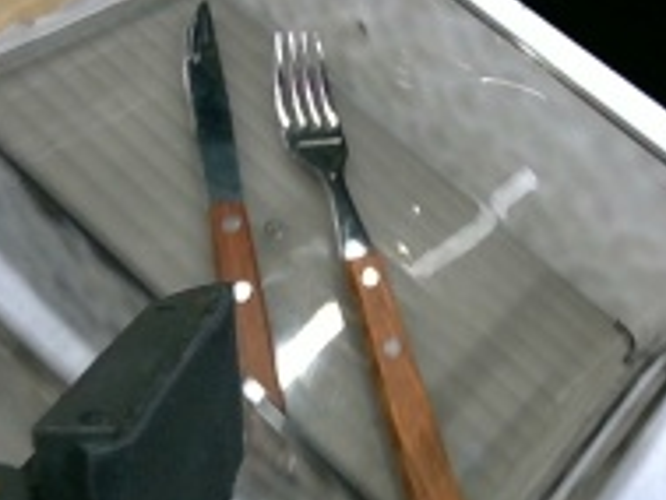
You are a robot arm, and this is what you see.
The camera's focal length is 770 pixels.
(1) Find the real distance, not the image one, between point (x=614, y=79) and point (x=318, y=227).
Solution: 7.3 inches.
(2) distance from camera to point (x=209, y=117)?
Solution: 11.9 inches.
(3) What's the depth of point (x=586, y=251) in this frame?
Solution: 11.1 inches.
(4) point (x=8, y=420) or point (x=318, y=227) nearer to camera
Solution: Point (x=8, y=420).
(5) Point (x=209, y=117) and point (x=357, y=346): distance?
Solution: 4.2 inches.
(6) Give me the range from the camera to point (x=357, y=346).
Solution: 10.5 inches.
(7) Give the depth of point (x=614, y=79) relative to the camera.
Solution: 14.8 inches.
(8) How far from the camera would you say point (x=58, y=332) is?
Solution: 9.9 inches.
